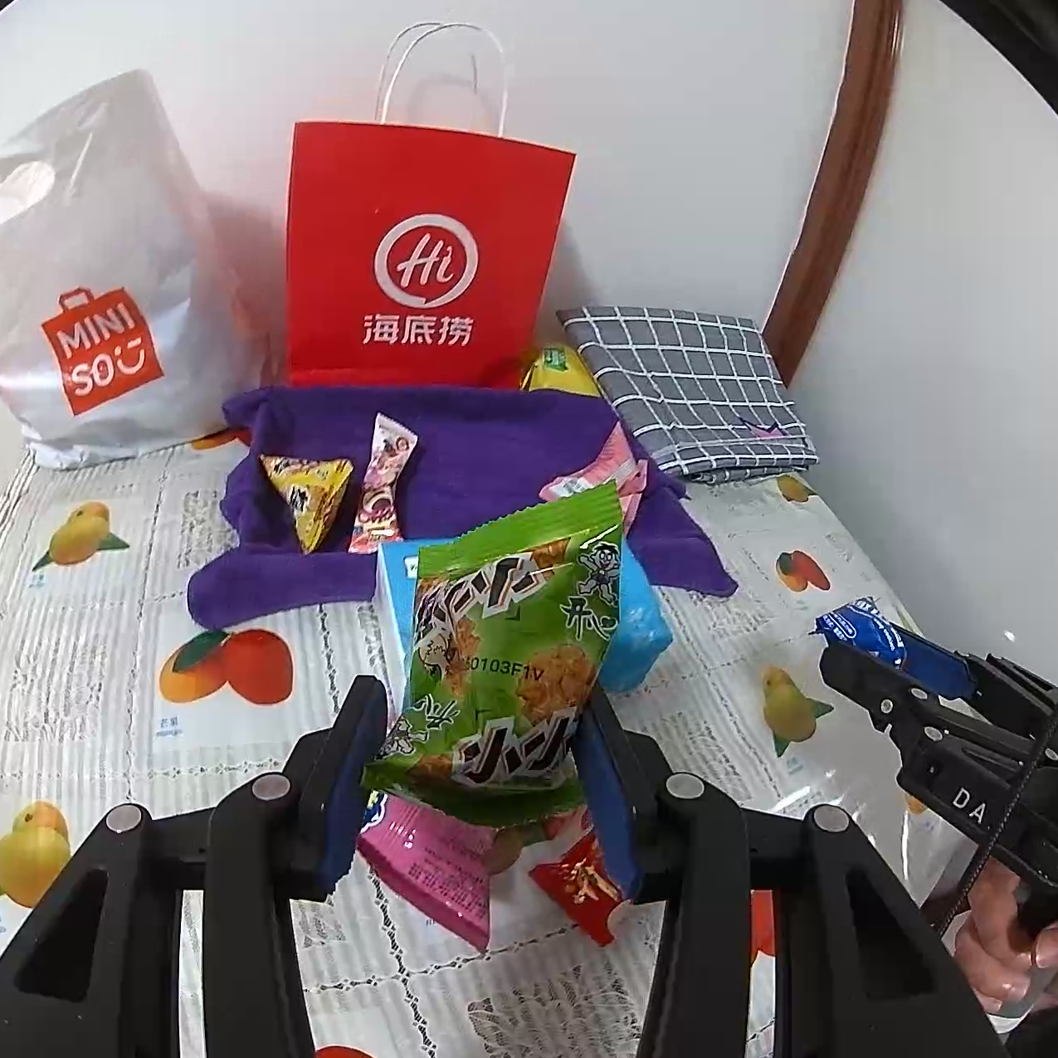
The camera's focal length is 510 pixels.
1. How far does the green snack packet located at (514, 618) extend at its longest?
7 centimeters
2. which one closer to camera, the green snack packet located at (514, 618) or the white Miniso bag located at (99, 292)?
the green snack packet
3. how far away is the purple towel located at (486, 453) from the camera in this shot
44 centimeters
4. How far would I have to move to get from the green snack packet located at (514, 618) to the white Miniso bag located at (99, 292) in a straight line?
37 centimeters
5. How far is the red paper bag located at (422, 236) from me, looking through this camera?
34 centimeters
